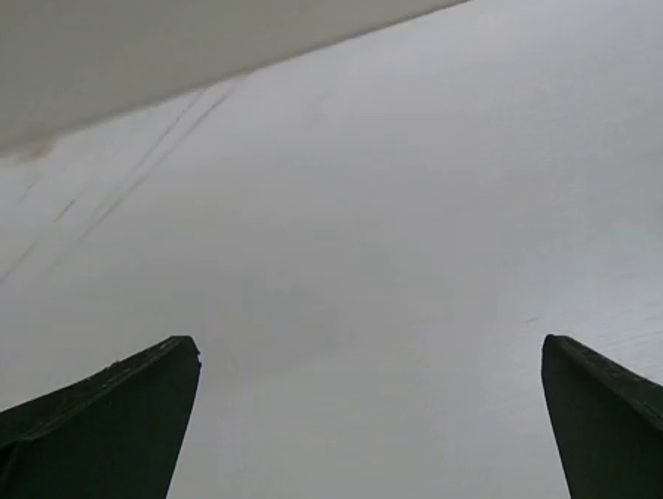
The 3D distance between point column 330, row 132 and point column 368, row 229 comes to 9.0 centimeters.
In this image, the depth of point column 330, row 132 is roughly 46.9 centimeters.
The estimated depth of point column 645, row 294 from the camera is 37.1 centimeters.
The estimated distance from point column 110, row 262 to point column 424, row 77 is 28.7 centimeters.
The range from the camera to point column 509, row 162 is 42.7 centimeters.
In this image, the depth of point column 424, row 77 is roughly 46.9 centimeters.
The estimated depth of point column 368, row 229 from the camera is 43.2 centimeters.
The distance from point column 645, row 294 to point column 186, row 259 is 33.3 centimeters.
